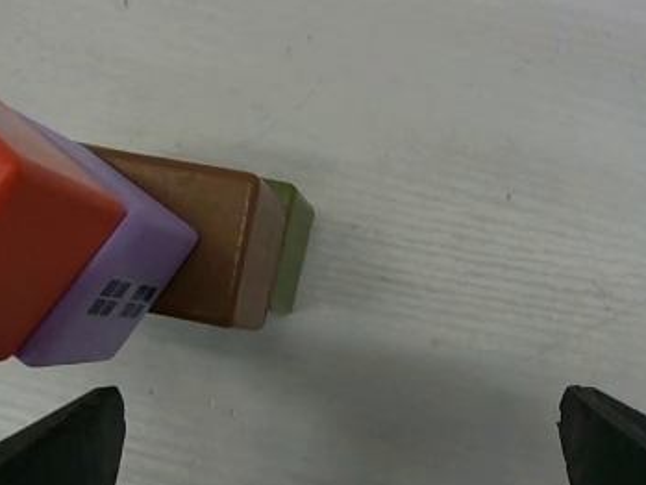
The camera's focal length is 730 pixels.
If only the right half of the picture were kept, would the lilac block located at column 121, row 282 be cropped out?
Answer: yes
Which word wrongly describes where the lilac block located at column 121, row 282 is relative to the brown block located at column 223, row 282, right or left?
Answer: right
